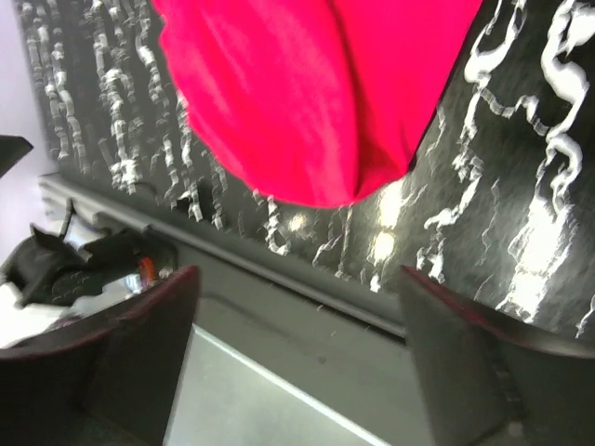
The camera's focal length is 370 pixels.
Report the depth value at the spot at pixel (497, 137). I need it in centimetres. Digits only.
22.5
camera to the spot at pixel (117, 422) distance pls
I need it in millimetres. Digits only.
87
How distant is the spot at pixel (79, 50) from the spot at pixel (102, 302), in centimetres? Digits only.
34.3
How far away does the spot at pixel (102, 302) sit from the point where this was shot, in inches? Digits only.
20.4
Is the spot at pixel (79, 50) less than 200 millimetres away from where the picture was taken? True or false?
false
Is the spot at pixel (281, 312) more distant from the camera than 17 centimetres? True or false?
true
